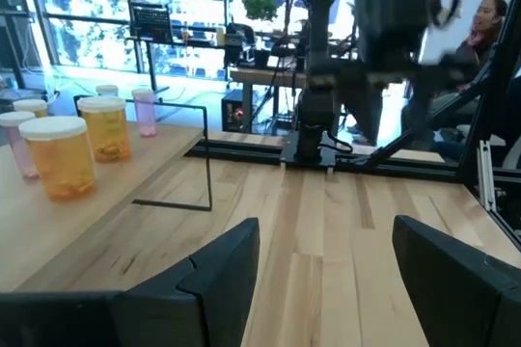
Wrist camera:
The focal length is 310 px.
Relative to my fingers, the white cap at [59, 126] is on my left.
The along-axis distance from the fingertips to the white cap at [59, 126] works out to 0.158 meters.
